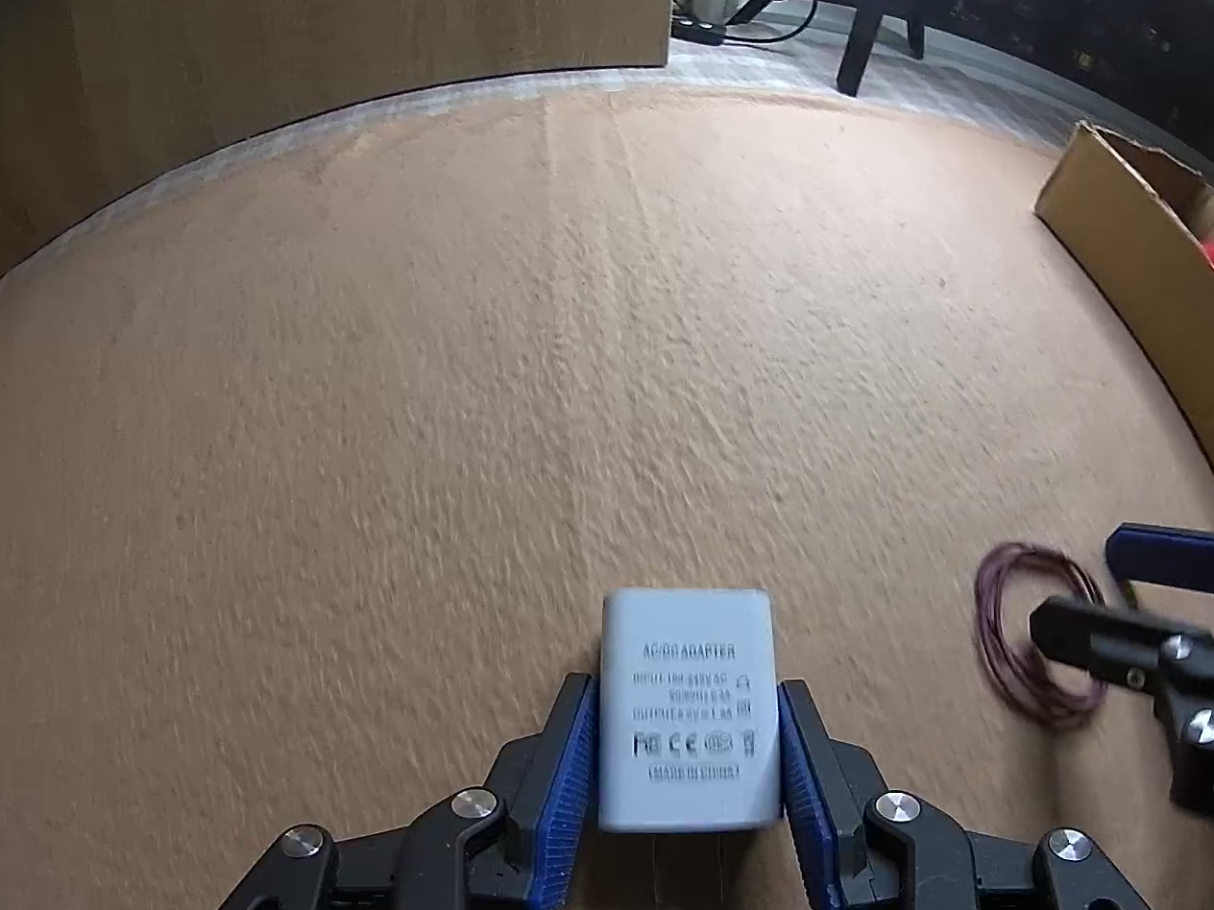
What's the grasp width for the white charger? I need it in mm. Digits only.
32
depth from camera for the white charger
I need it in mm. Digits only.
104
